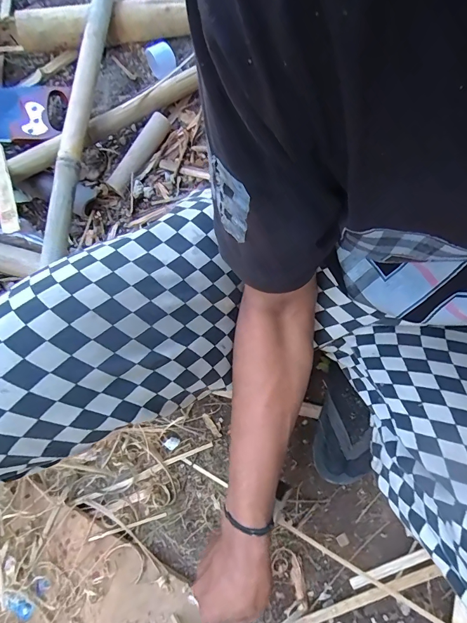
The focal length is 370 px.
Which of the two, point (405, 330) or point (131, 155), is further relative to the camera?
point (131, 155)

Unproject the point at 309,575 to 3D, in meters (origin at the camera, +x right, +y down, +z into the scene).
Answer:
(0.115, 0.398, 0.554)

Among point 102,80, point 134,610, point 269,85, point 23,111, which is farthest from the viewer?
point 102,80

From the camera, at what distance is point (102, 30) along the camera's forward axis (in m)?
0.750

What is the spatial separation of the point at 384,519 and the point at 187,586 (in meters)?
0.313

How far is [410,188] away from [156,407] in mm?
276

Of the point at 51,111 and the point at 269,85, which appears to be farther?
the point at 51,111

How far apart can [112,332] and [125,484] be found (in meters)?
0.377

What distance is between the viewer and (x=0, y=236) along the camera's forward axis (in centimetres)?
69.9

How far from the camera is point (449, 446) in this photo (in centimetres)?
32.9

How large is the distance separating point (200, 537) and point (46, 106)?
2.854 ft

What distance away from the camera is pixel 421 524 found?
0.392m

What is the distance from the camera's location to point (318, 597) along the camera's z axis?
1.801ft

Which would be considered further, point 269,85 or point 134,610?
point 134,610

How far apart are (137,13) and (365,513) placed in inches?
40.65

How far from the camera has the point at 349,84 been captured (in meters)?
0.161

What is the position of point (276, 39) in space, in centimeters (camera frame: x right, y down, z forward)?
(1.8, -11.3, 15.2)

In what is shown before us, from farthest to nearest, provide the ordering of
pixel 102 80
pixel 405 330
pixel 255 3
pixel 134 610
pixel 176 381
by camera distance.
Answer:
1. pixel 102 80
2. pixel 134 610
3. pixel 405 330
4. pixel 176 381
5. pixel 255 3

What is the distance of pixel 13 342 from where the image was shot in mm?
279

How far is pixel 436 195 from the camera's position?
7.44 inches

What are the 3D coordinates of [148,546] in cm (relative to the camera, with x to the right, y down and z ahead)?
(-12.9, 35.9, 56.1)

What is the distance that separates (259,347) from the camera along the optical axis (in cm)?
36.3

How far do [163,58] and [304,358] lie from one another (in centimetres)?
75.5
